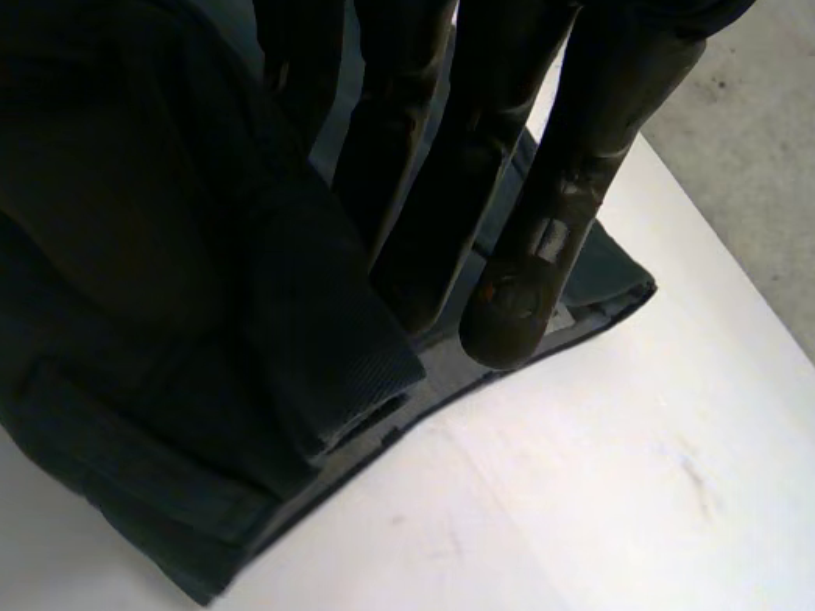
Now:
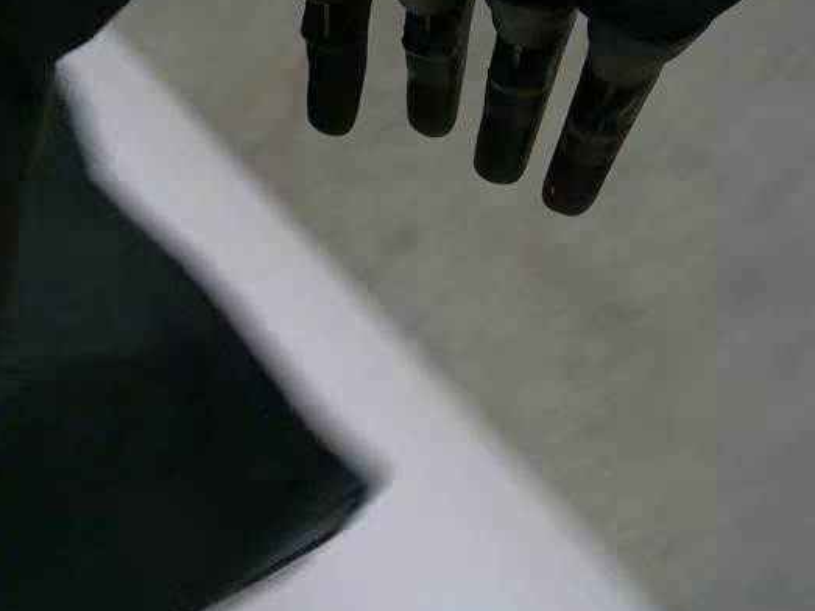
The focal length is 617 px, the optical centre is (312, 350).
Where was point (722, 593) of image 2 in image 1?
out of view
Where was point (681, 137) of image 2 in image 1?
out of view
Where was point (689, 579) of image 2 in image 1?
out of view
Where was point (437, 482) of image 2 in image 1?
[727, 322]
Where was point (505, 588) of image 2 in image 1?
[783, 421]
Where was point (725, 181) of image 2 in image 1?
out of view
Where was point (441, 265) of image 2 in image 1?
[766, 114]
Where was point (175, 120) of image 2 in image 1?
out of view
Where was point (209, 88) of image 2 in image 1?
out of view
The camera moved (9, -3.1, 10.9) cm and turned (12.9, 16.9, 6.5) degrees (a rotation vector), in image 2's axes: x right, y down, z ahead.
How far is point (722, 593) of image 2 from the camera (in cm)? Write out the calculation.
In image 1: out of view, so can't triangulate
Depth: about 55.9 cm
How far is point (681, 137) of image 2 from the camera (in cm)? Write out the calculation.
In image 1: out of view, so can't triangulate
Depth: about 49.8 cm
